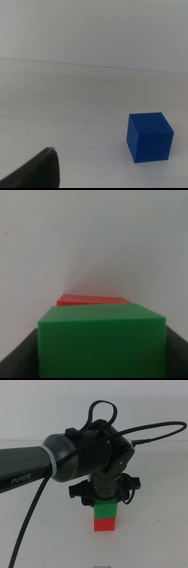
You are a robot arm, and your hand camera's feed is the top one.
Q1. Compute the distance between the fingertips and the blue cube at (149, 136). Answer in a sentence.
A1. The gap is 212 mm.

